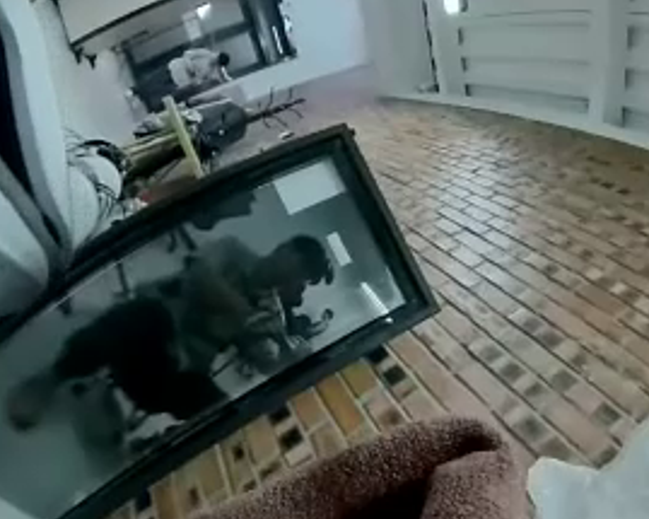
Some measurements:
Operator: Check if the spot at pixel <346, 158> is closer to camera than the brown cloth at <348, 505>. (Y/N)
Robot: N
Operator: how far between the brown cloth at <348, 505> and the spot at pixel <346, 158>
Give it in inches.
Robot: ~25.7 in
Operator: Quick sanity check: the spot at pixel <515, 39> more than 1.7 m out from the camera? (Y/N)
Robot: Y
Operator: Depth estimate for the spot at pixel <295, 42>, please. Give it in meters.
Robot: ~3.930 m
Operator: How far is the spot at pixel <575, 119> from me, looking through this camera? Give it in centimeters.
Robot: ~176.1 cm
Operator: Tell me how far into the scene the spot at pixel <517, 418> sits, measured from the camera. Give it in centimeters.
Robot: ~51.6 cm
